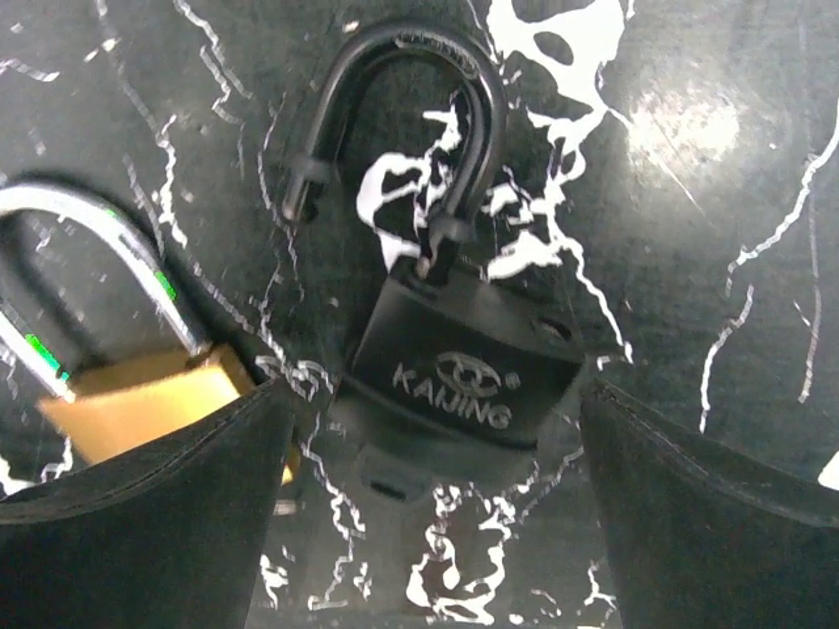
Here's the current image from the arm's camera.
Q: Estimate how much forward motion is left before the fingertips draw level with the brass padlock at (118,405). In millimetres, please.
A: Roughly 6mm ahead of the tips.
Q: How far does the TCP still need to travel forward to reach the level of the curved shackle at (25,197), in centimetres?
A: Roughly 3.2cm ahead of the tips.
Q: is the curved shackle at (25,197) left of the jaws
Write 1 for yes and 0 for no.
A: 1
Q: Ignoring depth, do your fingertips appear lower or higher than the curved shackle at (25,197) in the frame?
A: In the frame, the fingertips appear lower than the curved shackle at (25,197).
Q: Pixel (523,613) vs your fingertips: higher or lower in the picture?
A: In the picture, pixel (523,613) appears lower than the fingertips.
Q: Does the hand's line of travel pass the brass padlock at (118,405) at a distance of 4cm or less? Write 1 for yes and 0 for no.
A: 0
